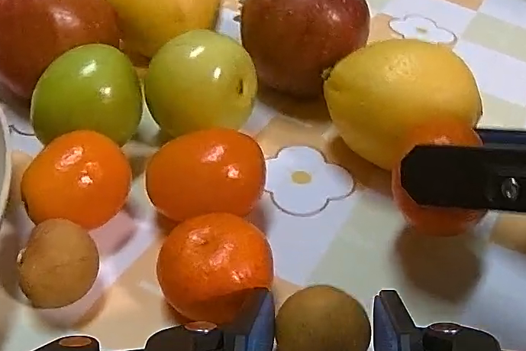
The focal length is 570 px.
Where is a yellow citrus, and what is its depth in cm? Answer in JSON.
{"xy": [162, 1], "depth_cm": 26.5}
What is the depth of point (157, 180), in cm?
18.9
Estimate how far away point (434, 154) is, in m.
0.167
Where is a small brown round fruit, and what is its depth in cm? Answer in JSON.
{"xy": [321, 326], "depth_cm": 15.2}
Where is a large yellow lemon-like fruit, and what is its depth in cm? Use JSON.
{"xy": [404, 99], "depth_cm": 21.7}
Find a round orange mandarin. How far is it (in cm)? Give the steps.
Location: (214, 264)
Endpoints: (168, 304), (257, 227)
Span in pixels = √((257 − 168)² + (304 − 227)²) = 118 px
Real span ≈ 3.6 cm
Depth = focal length × real span / span in pixels = 570 × 3.6 / 118 = 17.4 cm
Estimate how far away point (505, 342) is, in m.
0.189
